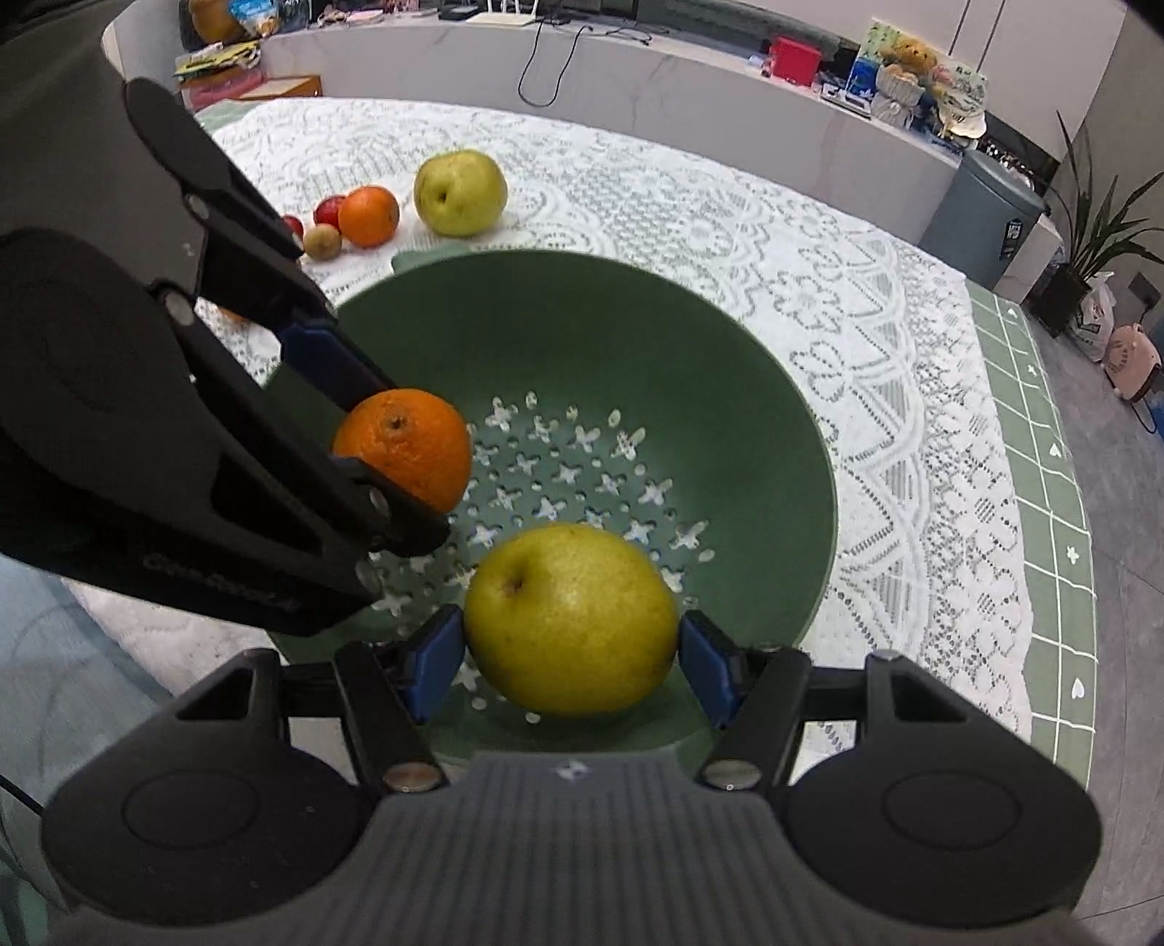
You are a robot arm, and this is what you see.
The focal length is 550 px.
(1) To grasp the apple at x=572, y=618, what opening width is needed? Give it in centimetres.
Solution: I'd estimate 5.4 cm.
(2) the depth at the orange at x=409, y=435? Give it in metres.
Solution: The depth is 0.151 m.
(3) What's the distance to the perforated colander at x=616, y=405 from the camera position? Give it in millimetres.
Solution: Around 261 mm.
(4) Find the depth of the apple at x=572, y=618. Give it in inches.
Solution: I'd say 4.9 in.
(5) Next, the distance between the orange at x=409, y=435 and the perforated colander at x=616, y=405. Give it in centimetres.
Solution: Around 13.1 cm, point to point.
